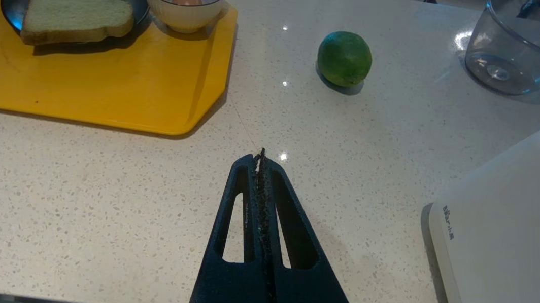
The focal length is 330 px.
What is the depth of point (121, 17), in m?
0.432
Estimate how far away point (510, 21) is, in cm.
46.8
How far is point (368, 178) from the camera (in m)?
0.378
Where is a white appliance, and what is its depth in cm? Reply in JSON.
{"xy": [487, 219], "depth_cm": 26.6}
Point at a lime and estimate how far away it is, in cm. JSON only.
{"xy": [343, 52], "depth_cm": 41.1}
